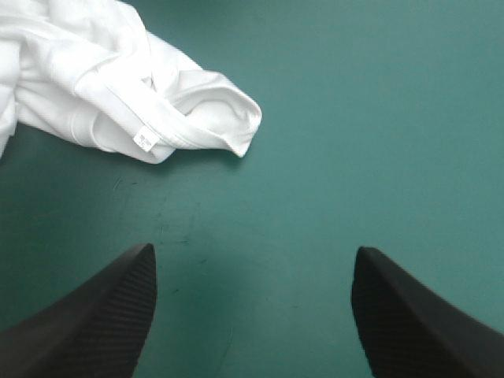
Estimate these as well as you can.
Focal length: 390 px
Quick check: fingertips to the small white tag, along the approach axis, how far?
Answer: 7.8 inches.
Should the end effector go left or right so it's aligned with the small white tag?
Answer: Left.
